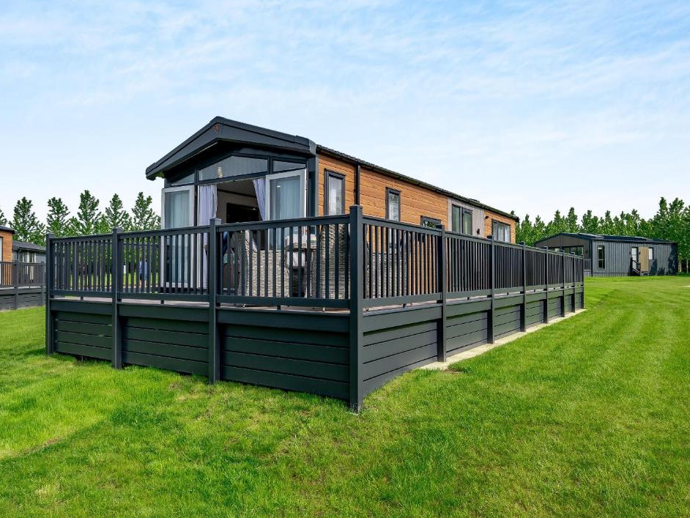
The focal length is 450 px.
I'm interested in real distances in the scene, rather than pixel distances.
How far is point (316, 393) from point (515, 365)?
2477mm

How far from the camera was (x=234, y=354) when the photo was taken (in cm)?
491

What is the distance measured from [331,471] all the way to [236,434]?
100 cm

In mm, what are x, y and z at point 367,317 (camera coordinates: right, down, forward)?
(205, 532, 4094)

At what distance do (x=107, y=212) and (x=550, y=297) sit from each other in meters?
58.2

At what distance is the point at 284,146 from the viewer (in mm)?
7350

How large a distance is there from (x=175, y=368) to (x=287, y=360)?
69.2 inches

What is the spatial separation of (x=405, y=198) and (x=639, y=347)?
17.5 ft

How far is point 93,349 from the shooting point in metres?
6.45

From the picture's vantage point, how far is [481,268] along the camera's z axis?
6.68 metres

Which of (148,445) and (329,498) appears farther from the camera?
(148,445)

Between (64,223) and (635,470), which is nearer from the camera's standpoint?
(635,470)

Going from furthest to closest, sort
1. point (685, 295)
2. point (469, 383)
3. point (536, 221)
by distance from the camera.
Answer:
1. point (536, 221)
2. point (685, 295)
3. point (469, 383)

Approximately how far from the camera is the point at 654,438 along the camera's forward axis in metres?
3.23

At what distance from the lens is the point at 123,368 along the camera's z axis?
589 cm

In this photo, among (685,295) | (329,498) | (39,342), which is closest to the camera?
(329,498)

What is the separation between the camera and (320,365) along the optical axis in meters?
4.28

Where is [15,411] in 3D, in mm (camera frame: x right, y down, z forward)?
(-3128, 1443, 4323)

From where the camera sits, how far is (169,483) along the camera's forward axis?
289 centimetres

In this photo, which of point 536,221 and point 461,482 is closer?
point 461,482

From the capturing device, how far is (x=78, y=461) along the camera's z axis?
3.26 meters

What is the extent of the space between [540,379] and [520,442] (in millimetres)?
1719

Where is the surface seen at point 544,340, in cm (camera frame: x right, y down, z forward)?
(312, 127, 699)
